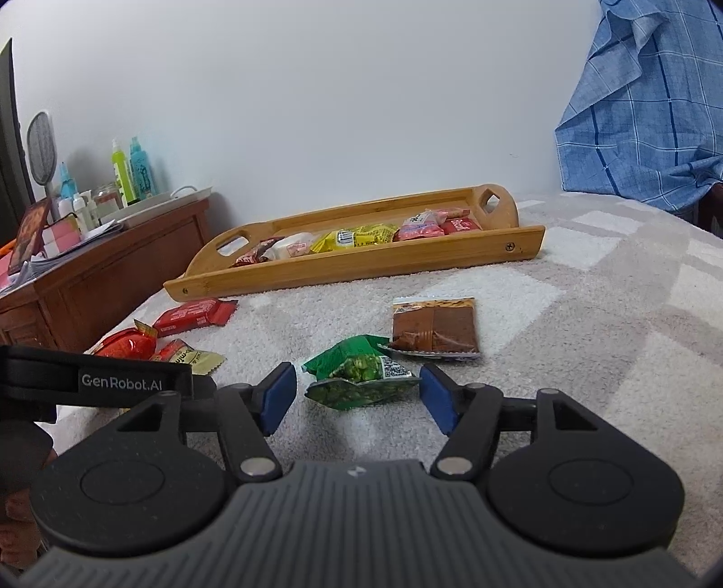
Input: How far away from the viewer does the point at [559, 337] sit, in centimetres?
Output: ~16.8 centimetres
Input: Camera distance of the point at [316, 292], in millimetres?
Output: ~288 millimetres
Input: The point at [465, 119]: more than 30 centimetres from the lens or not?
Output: Yes
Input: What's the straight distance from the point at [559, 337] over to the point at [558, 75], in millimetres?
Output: ~700 millimetres
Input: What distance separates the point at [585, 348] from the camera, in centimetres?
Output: ~15.3 centimetres
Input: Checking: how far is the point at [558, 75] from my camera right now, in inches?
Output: ~21.0 inches
